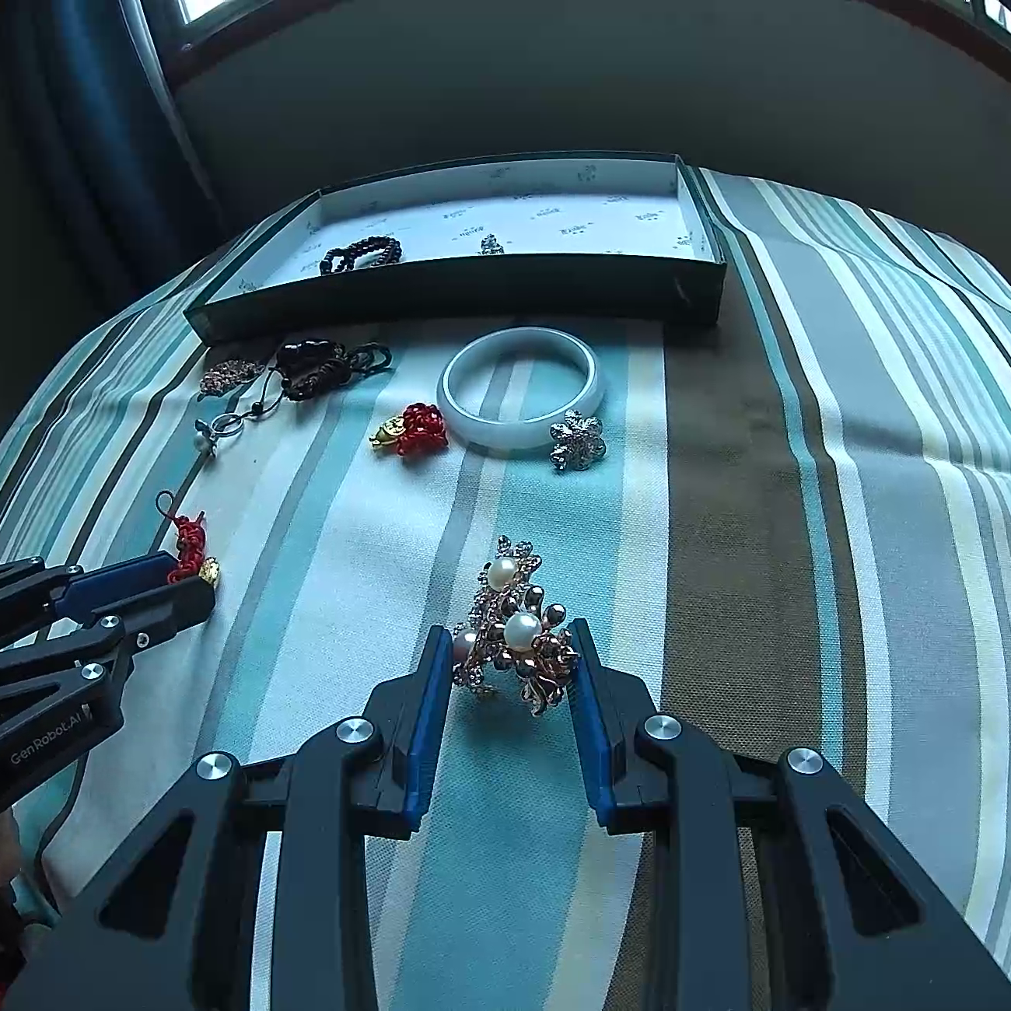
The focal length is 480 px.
Which of the silver flower brooch located at column 579, row 442 or the pearl brooch located at column 515, row 631 would a wiper moving upward from the image's bottom border reach sooner? the pearl brooch
Suppose scene points in front of the lens get negative z values. Which object's z is the maximum of the two, the pearl brooch located at column 515, row 631 or the silver flower brooch located at column 579, row 442? the pearl brooch
Towing the pearl brooch located at column 515, row 631 and the silver flower brooch located at column 579, row 442 away from the lens together, is the silver flower brooch located at column 579, row 442 the trailing one? no
